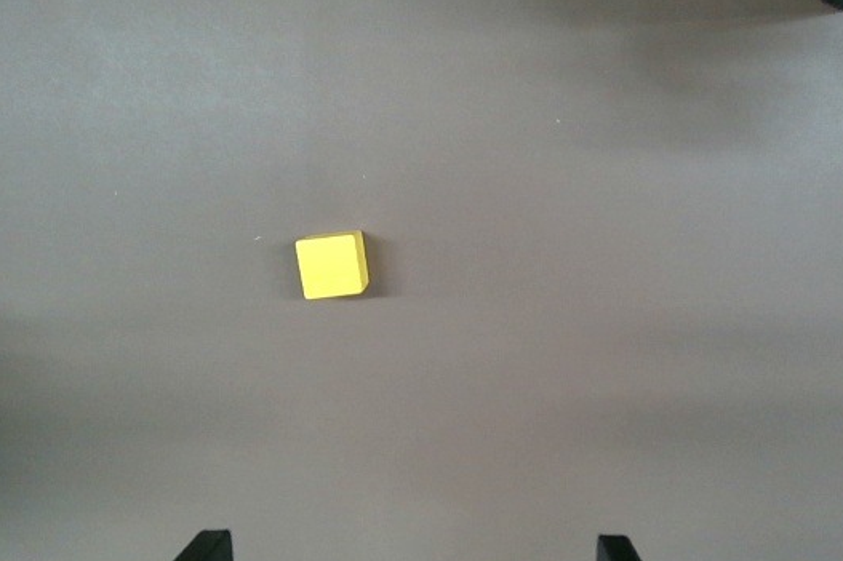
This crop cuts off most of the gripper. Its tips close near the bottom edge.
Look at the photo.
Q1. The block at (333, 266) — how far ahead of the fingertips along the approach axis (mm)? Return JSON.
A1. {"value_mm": 366}

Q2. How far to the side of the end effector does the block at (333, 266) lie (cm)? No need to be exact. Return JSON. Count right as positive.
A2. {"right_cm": -9}

